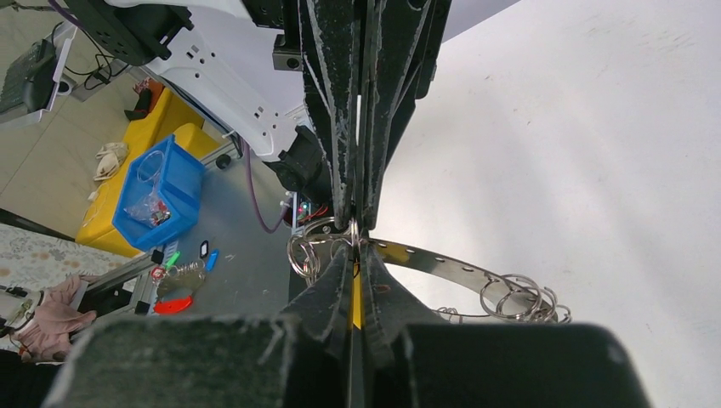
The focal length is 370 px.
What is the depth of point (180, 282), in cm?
75.3
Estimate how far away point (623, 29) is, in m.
0.523
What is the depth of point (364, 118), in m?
0.129
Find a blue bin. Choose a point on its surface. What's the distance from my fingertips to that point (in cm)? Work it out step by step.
Where the fingertips would meet: pixel (357, 251), depth ≈ 14.9 cm
Blue bin: pixel (178, 180), depth ≈ 85.0 cm
Forward = object depth − fingertip depth = 85.0 − 14.9 = 70.1 cm
Right of the fingertips ≈ -42.3 cm
Down from the fingertips ≈ -8.0 cm
Total distance = √(forward² + right² + down²) = √(70.1² + (-42.3)² + (-8.0)²) = 82.3 cm
